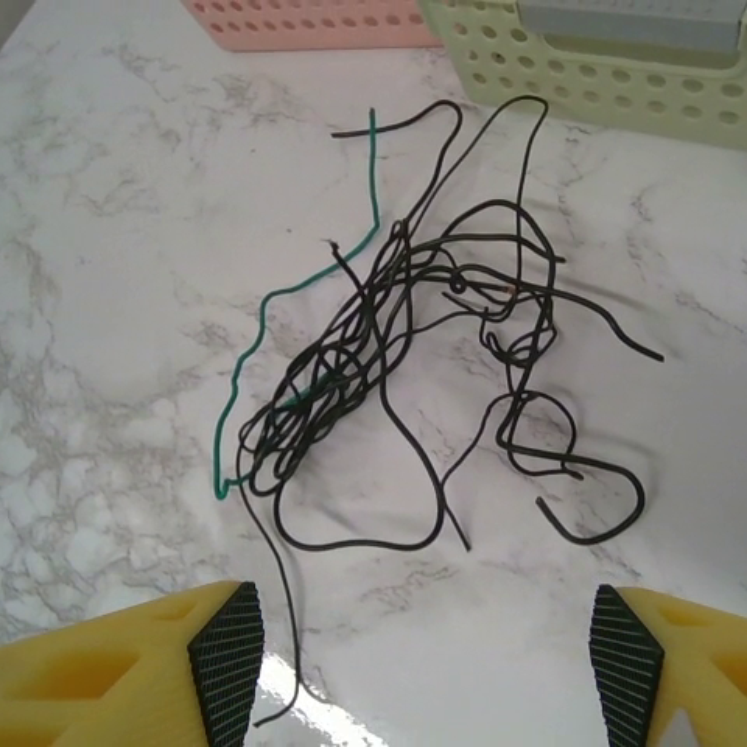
offset from gripper axis to the pink basket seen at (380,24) (mm) = left by 28 / up by 102
TCP approach offset of the pink basket (mm) = 330
